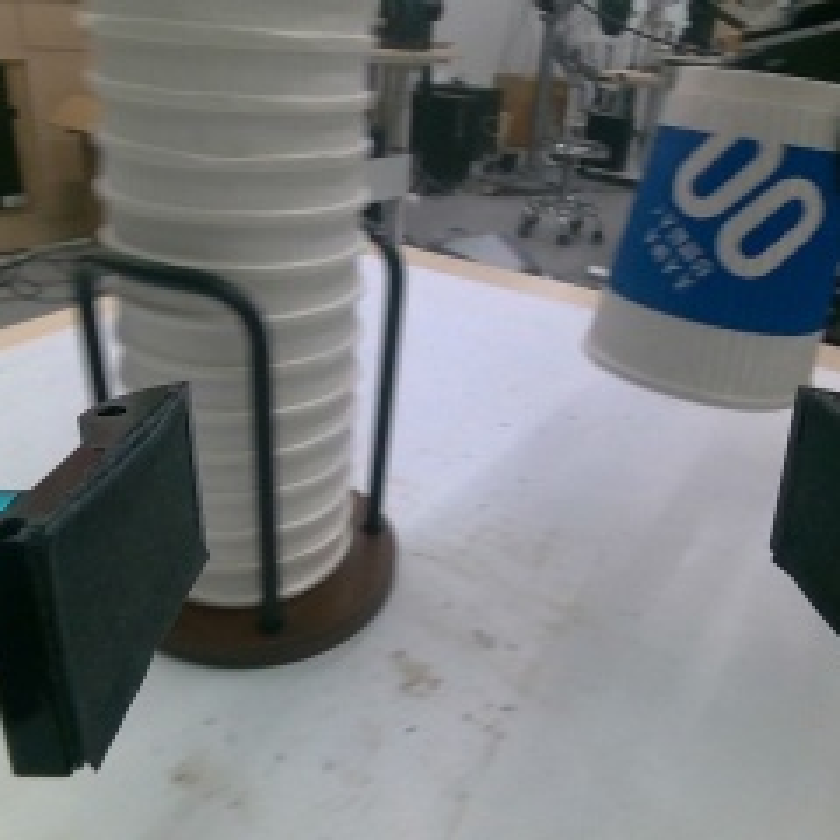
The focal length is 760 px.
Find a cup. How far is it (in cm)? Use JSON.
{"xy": [712, 316], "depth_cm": 22.0}
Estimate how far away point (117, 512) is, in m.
0.079
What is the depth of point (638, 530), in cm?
33.5
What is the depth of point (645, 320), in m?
0.231
